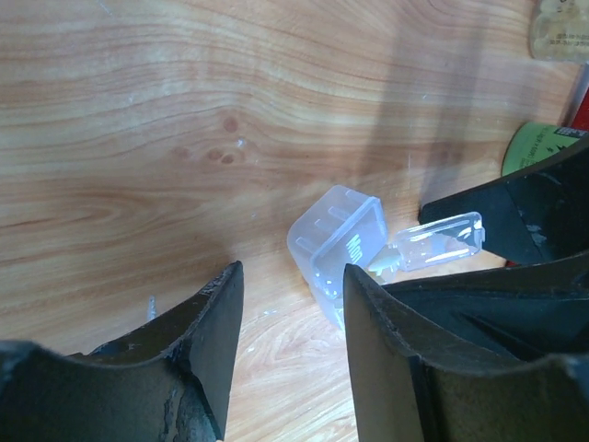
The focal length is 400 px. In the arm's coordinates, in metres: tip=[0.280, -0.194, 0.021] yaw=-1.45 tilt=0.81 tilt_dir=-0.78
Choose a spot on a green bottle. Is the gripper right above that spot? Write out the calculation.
Green bottle: pixel (539, 140)
Going straight down, the gripper lands at: (267, 255)
Gap right in the picture ≈ 0.214 m
Gap up in the picture ≈ 0.021 m
Picture right, in the arm's axes = (cos(yaw), sin(yaw)) = (cos(-1.45), sin(-1.45)) = (0.121, -0.993)
Picture up, in the arm's axes = (-sin(yaw), cos(yaw)) = (0.993, 0.121)
Move = gap right * picture right + gap up * picture up = 0.214 * (0.121, -0.993) + 0.021 * (0.993, 0.121) = (0.047, -0.210) m
Goal = tip + move = (0.280, -0.194) + (0.047, -0.210) = (0.327, -0.404) m
Distance to move = sqrt(0.047^2 + (-0.210)^2) = 0.215 m
Lined up (within 0.02 m)? 0.215 >= 0.02, so no
